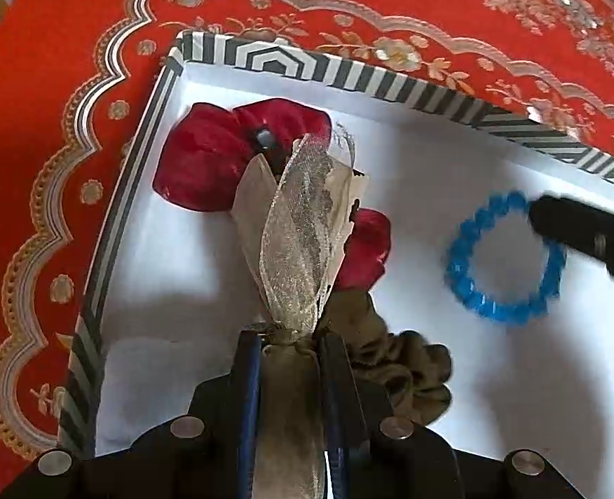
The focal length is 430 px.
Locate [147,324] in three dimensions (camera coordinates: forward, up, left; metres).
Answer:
(0.157, -0.029, 0.061)

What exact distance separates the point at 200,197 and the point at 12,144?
0.104 metres

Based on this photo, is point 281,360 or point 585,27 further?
point 585,27

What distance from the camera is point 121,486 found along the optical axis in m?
0.060

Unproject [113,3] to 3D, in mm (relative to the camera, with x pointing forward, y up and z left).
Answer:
(210, 148, 114)

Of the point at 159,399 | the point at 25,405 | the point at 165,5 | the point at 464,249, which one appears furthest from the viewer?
the point at 165,5

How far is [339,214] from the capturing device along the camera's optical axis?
0.430 feet

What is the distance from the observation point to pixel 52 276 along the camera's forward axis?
0.156 m

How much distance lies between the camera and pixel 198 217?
0.574ft

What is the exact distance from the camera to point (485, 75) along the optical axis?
0.250 meters

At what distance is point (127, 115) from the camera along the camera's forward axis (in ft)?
0.615

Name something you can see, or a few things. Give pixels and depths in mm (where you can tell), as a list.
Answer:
- sheer gold ribbon (300,235): 124 mm
- white tray (433,150): 210 mm
- red scrunchie (209,158): 169 mm
- olive scrunchie (404,367): 149 mm
- blue bracelet (504,262)

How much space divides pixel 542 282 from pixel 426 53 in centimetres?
15.4

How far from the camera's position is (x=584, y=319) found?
201mm

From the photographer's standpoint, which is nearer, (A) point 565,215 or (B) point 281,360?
(B) point 281,360

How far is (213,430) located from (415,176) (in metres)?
0.160

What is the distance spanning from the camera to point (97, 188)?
17.3 cm
